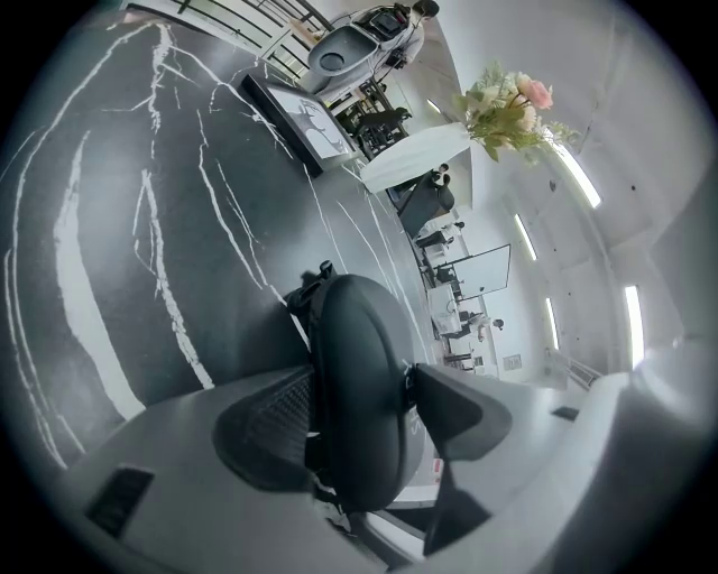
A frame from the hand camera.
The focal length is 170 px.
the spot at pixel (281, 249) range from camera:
11.2cm
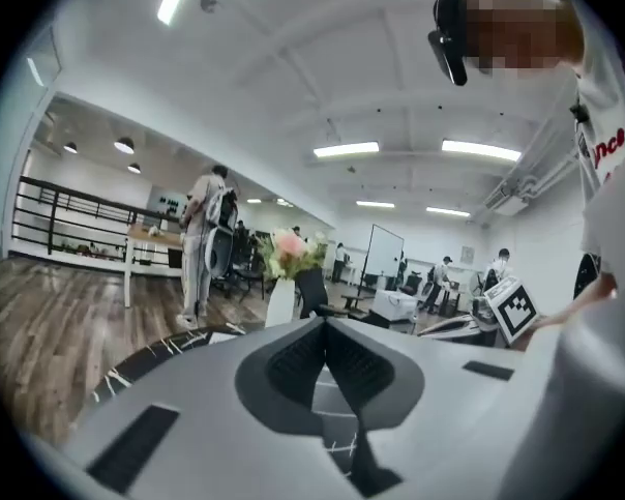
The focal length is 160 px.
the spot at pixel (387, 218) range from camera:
516.7cm
